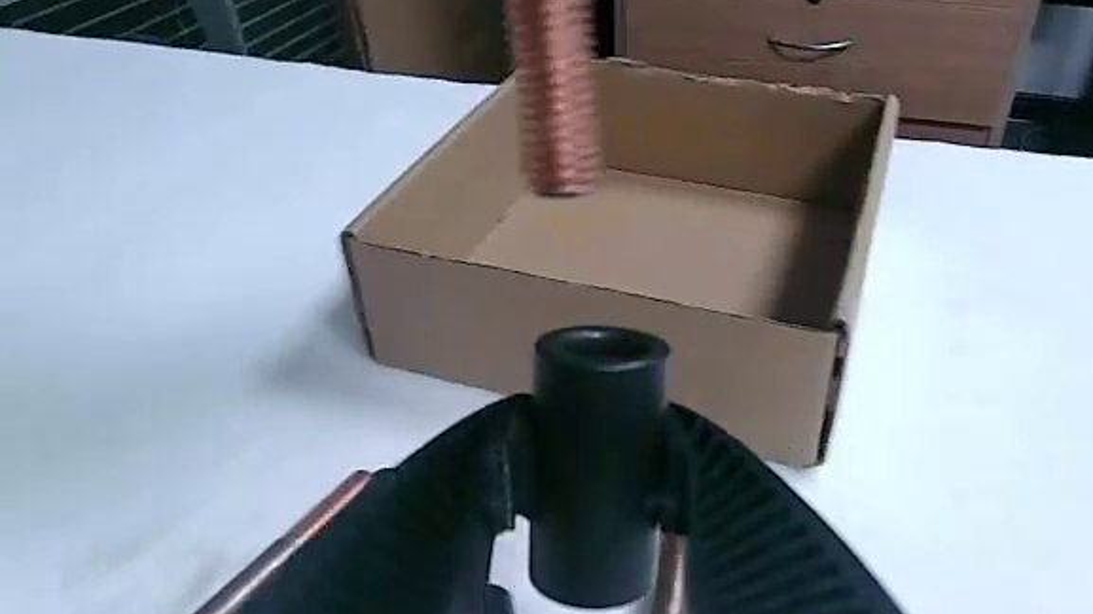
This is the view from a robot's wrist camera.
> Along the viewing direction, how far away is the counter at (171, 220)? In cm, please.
36.7
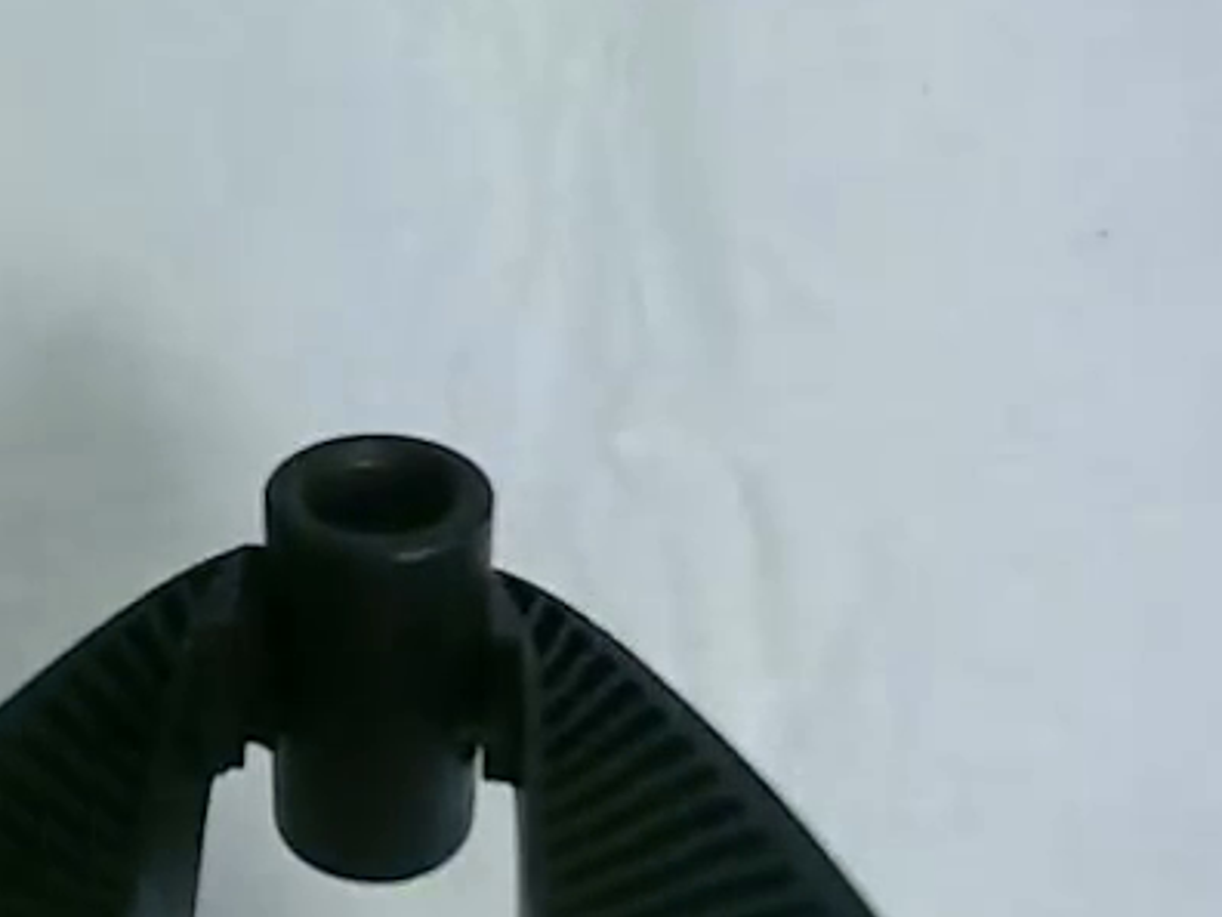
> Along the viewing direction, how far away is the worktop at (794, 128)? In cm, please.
18.2
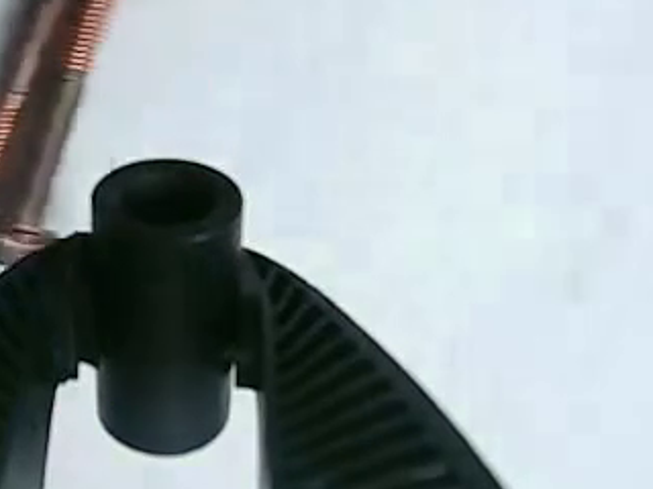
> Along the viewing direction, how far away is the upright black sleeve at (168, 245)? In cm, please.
11.8
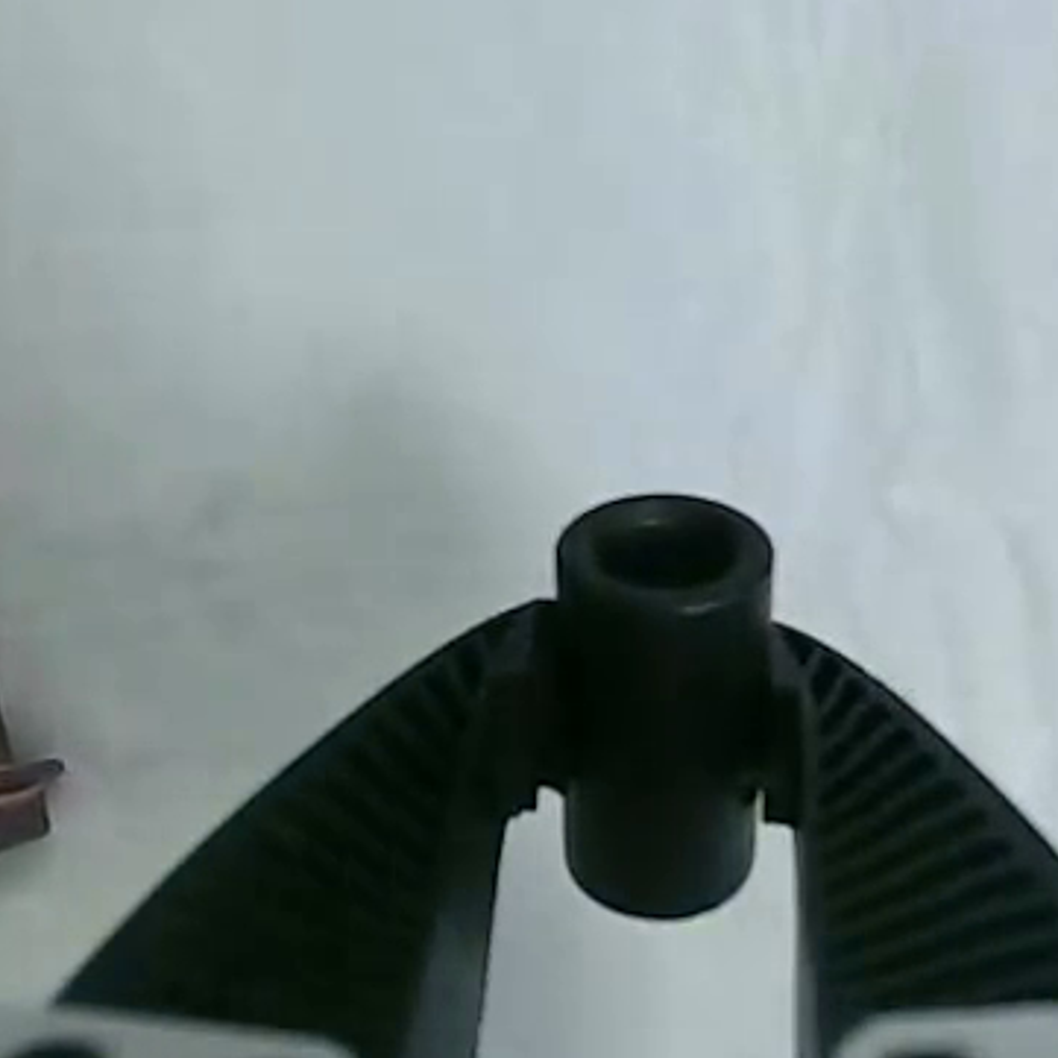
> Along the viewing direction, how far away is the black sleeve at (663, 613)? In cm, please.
12.0
